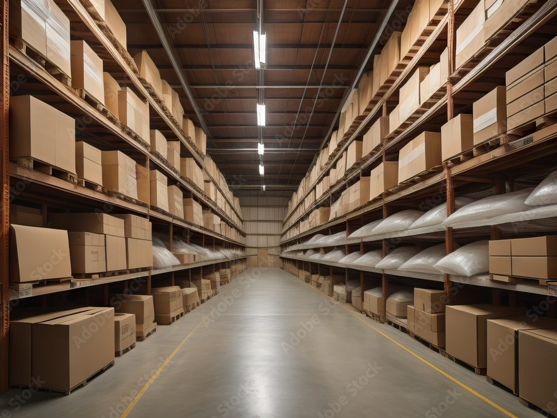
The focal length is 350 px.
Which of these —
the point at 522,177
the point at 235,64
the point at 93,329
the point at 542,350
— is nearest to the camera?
the point at 542,350

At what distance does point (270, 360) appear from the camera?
4225 millimetres

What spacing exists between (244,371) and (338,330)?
2429 millimetres

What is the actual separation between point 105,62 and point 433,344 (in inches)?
236

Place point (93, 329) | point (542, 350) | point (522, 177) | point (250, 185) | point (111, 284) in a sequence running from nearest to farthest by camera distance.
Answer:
point (542, 350)
point (93, 329)
point (522, 177)
point (111, 284)
point (250, 185)

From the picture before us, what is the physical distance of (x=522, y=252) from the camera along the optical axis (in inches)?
121

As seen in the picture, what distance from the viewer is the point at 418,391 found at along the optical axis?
3262 millimetres

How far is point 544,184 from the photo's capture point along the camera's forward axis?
2950mm

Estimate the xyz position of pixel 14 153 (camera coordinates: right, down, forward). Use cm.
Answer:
(-233, -49, 298)

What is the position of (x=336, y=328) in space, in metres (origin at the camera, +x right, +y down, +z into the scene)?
(0.97, 2.04, 5.93)

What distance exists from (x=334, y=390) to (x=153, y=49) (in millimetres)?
8464

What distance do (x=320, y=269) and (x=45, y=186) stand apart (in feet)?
38.1

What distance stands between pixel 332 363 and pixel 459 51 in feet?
13.1

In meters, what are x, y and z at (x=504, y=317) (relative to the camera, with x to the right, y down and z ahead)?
(2.28, 1.09, 3.57)

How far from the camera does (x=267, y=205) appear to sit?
29655 millimetres

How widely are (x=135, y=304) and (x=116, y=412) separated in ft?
8.50

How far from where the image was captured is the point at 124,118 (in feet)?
16.4

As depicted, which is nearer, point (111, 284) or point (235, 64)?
point (111, 284)

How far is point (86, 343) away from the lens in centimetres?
330

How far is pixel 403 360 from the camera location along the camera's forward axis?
416 centimetres

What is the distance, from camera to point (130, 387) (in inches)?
129

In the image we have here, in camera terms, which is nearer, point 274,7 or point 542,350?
point 542,350

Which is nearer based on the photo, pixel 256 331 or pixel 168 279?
pixel 256 331
